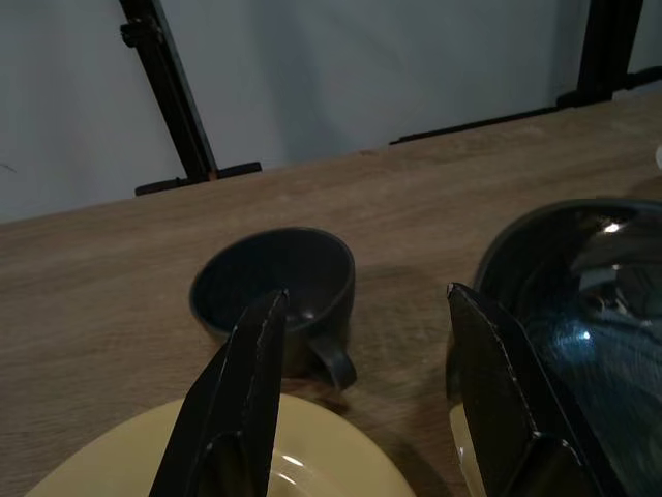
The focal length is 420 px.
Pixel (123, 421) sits 24 cm from the camera.
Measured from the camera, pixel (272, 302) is 9 cm away.
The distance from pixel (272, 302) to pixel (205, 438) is 4 cm.
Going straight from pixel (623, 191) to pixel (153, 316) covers 40 cm.
